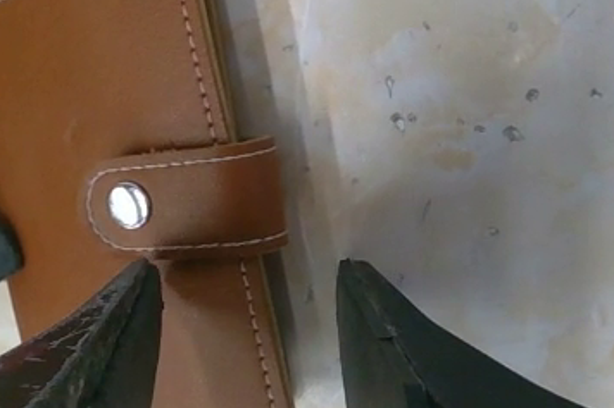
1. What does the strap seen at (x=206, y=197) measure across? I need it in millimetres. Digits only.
22
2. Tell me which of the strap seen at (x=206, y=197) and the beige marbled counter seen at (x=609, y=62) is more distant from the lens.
strap
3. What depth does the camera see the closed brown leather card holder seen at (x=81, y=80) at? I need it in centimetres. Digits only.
16.1
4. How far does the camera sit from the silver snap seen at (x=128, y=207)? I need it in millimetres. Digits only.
156
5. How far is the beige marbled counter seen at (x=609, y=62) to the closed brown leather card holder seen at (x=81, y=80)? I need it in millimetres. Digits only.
104
